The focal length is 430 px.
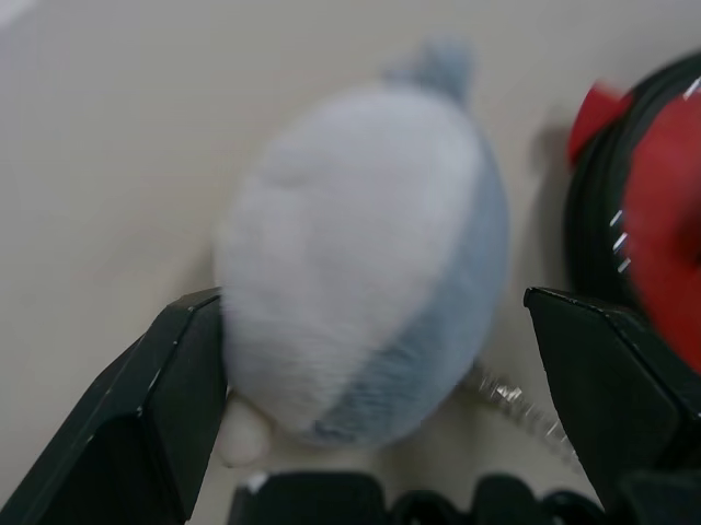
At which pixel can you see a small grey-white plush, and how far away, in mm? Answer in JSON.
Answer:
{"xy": [362, 253], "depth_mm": 77}

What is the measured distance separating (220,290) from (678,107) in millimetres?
149

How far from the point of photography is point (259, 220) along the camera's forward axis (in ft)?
0.28

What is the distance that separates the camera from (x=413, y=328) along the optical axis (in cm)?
7.4

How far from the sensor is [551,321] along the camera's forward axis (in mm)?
92

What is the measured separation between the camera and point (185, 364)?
0.226 feet

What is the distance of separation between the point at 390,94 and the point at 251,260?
4.8 centimetres

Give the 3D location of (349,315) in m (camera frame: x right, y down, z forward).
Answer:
(0.000, 0.009, 0.075)

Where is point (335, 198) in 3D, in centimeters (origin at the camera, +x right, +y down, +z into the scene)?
(-0.3, -1.2, 8.2)

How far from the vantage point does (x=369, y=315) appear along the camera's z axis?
7.5 centimetres

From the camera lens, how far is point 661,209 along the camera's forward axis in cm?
12.4

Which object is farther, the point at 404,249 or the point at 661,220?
the point at 661,220

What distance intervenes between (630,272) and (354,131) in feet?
0.28

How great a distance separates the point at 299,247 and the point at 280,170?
21 mm

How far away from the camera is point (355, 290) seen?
7.6cm

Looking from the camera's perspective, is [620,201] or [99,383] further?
[620,201]

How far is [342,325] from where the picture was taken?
7.5 cm

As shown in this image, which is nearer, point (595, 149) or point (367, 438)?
point (367, 438)
